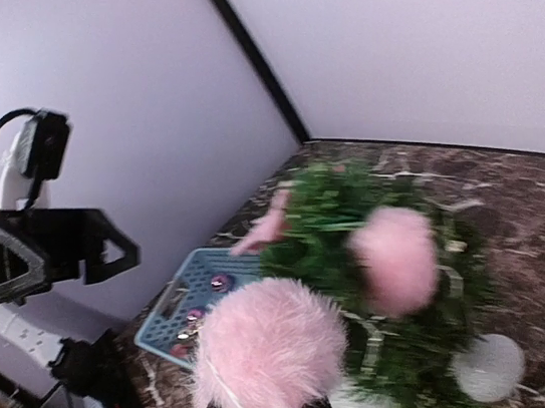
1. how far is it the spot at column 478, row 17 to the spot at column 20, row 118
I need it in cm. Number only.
83.1
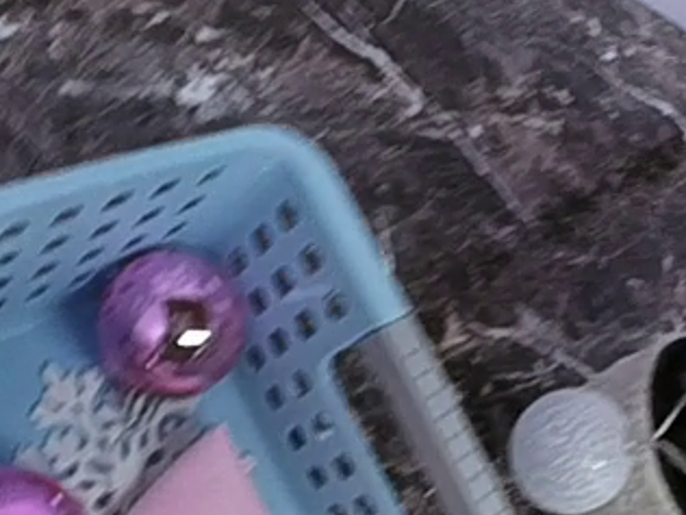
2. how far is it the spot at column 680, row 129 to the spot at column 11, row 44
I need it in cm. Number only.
50.0
